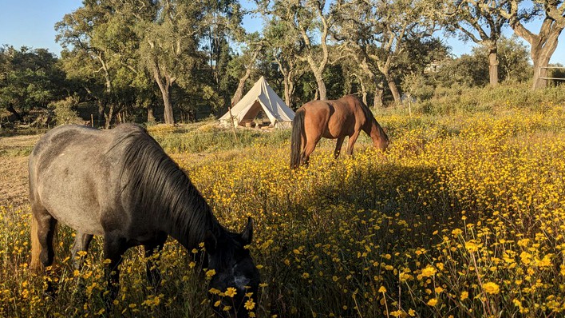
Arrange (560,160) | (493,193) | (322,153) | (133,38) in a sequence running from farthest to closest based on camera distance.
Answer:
(133,38) > (322,153) > (560,160) > (493,193)

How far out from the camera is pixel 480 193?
15.5 ft

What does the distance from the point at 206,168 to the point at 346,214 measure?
210 inches

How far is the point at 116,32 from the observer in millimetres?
33937

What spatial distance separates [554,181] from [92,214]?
20.0 ft

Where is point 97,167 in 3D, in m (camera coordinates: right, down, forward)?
(-1.83, 0.08, 3.39)

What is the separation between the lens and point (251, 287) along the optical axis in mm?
2422

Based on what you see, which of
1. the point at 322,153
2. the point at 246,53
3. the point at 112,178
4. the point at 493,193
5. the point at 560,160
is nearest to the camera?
the point at 112,178

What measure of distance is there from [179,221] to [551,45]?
2689cm

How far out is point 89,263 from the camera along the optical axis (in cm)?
356

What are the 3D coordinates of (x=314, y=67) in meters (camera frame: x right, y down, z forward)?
(2.93, -8.46, 31.41)

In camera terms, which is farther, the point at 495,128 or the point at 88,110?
the point at 88,110

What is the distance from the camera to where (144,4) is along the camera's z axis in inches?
1362

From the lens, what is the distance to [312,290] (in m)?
3.19

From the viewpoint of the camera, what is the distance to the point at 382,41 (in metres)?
34.1

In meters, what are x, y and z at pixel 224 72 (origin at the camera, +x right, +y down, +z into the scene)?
(-8.09, -12.12, 47.74)

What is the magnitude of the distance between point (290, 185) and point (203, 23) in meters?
29.7

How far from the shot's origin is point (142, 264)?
3439 mm

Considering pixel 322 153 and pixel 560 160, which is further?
pixel 322 153

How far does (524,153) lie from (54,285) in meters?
8.36

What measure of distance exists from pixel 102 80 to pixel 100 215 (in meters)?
40.5

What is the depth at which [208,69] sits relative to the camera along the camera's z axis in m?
44.4

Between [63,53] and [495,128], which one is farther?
[63,53]
